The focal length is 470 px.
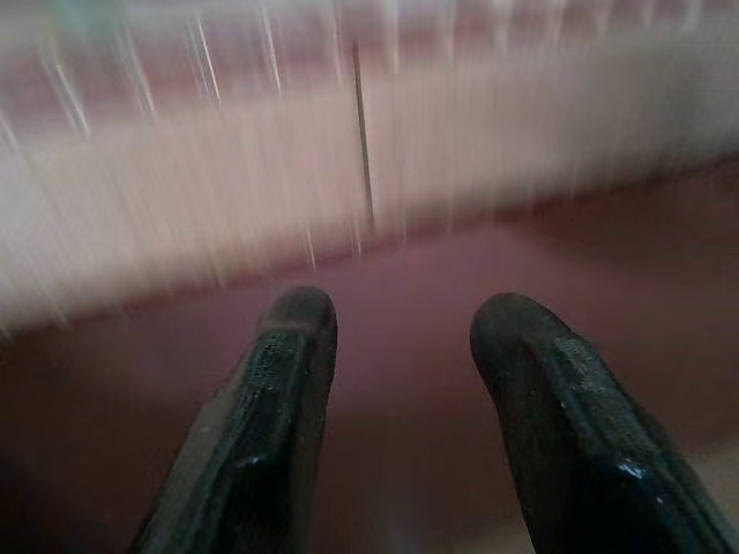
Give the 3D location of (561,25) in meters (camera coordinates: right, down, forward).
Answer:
(0.071, -0.094, 0.174)

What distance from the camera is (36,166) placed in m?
0.15

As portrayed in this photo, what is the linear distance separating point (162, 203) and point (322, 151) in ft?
0.20

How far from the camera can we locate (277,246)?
0.646 feet

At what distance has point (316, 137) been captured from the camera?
6.78 inches

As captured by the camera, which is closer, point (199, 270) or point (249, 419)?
point (249, 419)

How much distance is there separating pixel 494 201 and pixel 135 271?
6.17 inches

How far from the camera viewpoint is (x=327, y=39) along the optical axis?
0.15 meters

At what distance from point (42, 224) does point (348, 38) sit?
0.13 metres

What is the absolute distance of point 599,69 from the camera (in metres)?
0.19

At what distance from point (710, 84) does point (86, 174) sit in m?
0.26

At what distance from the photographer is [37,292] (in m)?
0.18

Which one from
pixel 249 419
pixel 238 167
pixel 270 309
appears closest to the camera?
pixel 249 419

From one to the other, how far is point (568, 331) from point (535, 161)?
0.14 metres

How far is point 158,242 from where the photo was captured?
18.1 cm

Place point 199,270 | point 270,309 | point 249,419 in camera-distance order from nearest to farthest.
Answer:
point 249,419 → point 270,309 → point 199,270

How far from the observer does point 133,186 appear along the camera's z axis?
0.541ft

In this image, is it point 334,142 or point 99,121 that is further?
point 334,142

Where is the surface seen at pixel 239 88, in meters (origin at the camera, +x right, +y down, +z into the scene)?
(-0.045, -0.063, 0.156)

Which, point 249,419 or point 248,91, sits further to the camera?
point 248,91

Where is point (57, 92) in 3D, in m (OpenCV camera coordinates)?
(-0.096, -0.056, 0.141)

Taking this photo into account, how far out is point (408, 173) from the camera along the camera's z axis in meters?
0.19

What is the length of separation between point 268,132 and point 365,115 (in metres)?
0.04
